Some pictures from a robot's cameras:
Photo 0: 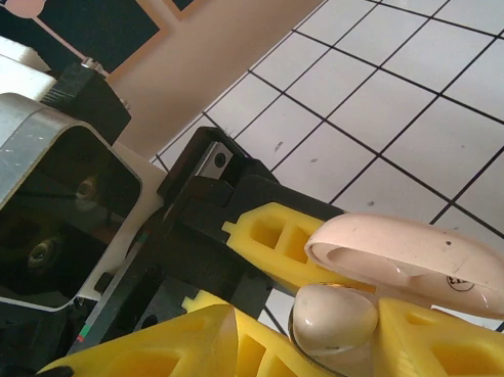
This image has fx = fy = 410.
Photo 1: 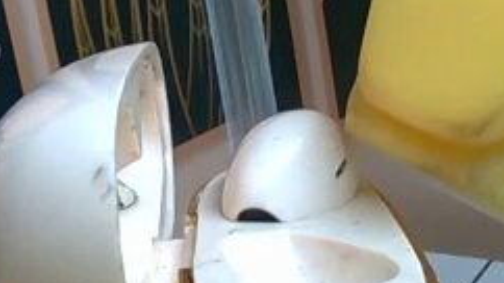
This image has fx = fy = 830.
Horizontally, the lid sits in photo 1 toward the left.
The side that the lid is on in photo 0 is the right.
